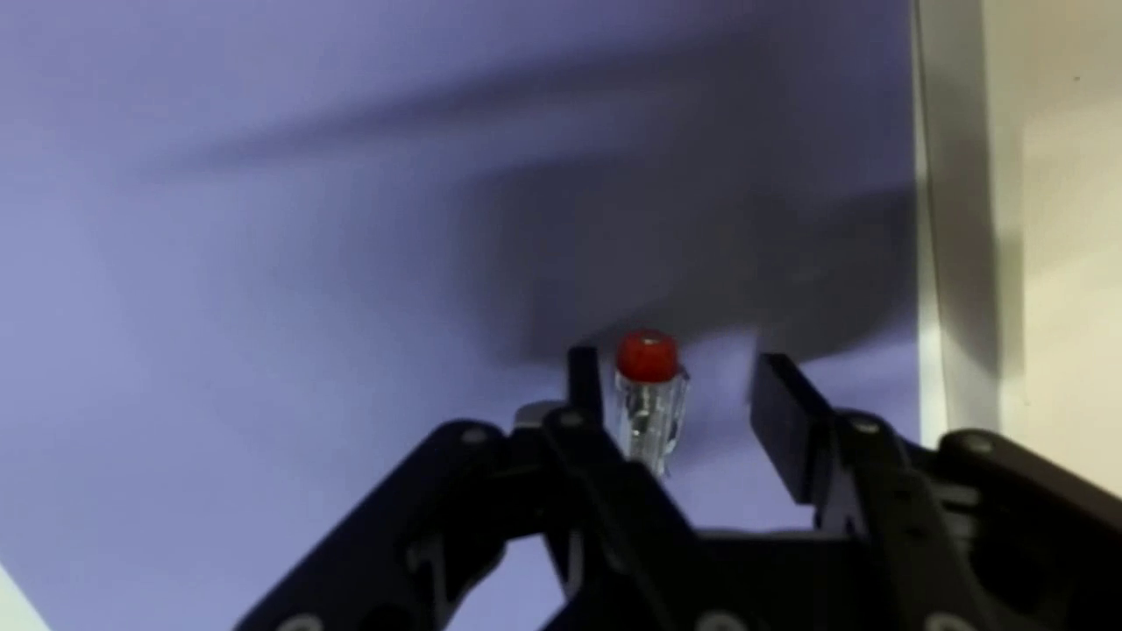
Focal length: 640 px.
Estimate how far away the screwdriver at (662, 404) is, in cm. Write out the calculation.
Actual span ≈ 1.8 cm
Edge pixels: (622, 403), (685, 406)
Apparent span = √((685 − 622)² + (406 − 403)²) = 63 px
Distance = focal length × actual span ÷ apparent span = 640 × 1.8 ÷ 63 = 18.3 cm
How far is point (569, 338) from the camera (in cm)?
16.9
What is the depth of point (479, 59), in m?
0.141
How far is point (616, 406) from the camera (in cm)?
17.7
